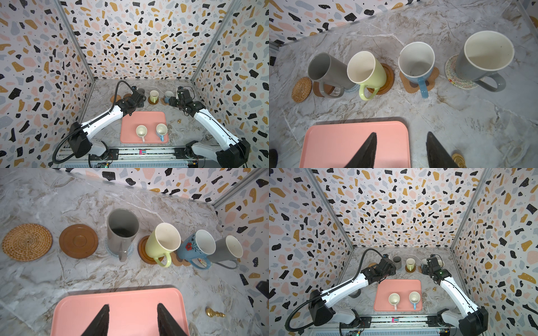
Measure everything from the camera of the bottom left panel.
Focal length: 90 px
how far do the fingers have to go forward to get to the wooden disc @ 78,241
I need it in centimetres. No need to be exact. roughly 23 centimetres
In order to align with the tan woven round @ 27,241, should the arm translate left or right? left
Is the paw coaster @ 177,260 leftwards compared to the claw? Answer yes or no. no
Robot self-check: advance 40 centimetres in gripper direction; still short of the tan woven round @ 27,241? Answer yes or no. no
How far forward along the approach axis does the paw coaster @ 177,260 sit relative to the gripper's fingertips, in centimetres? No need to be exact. roughly 27 centimetres
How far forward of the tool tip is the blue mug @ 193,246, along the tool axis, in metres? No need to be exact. roughly 0.22 metres
